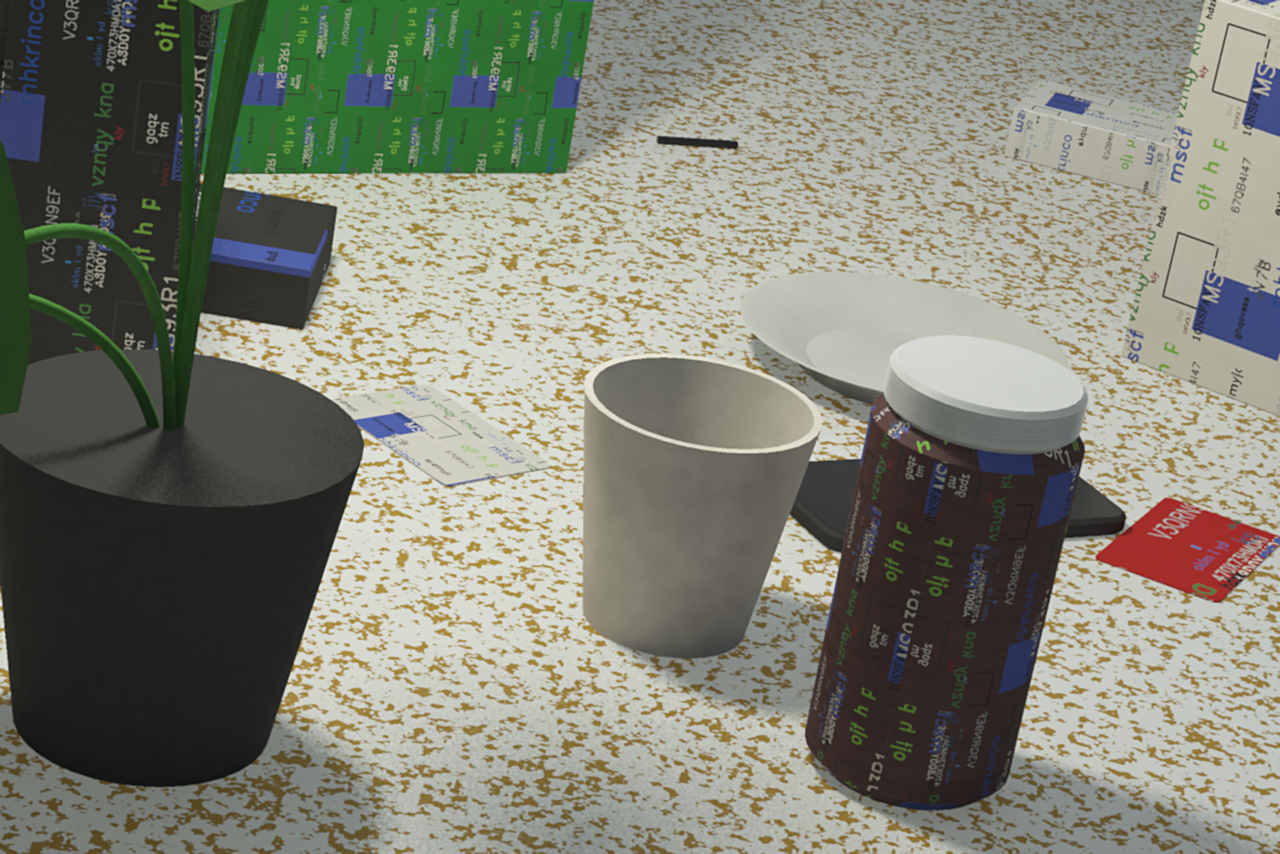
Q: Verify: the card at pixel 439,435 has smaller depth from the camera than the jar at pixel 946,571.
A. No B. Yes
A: A.
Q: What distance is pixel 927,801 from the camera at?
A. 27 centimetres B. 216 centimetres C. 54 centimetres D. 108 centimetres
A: D.
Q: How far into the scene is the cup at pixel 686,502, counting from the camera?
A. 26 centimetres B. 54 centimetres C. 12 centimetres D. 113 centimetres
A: D.
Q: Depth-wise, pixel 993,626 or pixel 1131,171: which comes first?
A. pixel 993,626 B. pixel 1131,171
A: A.
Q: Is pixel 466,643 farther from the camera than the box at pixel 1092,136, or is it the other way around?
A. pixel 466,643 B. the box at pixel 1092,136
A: B.
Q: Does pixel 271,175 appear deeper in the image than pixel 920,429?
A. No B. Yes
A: B.
